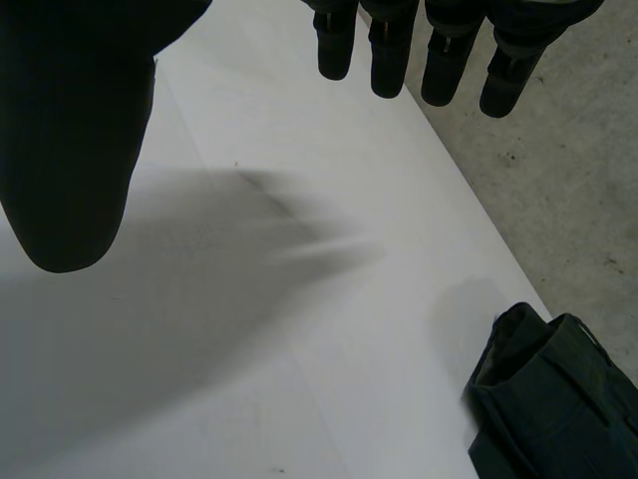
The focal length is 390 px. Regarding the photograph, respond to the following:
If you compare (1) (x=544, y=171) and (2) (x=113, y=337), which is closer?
(2) (x=113, y=337)

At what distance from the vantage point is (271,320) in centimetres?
18.5

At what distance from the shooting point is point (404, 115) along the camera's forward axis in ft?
1.871

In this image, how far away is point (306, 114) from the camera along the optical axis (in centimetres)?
32.7

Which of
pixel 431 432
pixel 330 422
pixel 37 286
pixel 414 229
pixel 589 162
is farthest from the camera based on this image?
pixel 589 162

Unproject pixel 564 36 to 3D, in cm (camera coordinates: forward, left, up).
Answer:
(55.6, -35.7, 28.6)

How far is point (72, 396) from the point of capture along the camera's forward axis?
11.4 centimetres

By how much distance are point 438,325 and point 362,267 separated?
0.086 m

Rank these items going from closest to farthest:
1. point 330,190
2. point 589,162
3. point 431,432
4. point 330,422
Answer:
point 330,422, point 431,432, point 330,190, point 589,162

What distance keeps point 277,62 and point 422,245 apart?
8.16 inches

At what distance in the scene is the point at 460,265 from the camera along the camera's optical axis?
406mm

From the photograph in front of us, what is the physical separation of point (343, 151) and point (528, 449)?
0.823 feet

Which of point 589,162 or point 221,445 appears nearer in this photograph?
point 221,445

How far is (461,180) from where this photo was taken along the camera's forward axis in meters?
0.625

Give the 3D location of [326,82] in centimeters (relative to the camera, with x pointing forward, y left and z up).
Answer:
(40.0, -1.1, 15.7)

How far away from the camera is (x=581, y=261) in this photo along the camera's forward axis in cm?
56.9

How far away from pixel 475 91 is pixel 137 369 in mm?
657

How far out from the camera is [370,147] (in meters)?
0.395

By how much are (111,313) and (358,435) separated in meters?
0.124

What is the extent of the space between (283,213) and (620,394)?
34.3 cm

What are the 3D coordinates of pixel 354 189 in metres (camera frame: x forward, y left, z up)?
(0.319, -0.031, 0.038)

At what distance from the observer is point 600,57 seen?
535 millimetres

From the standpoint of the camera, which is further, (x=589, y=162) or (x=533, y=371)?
(x=589, y=162)
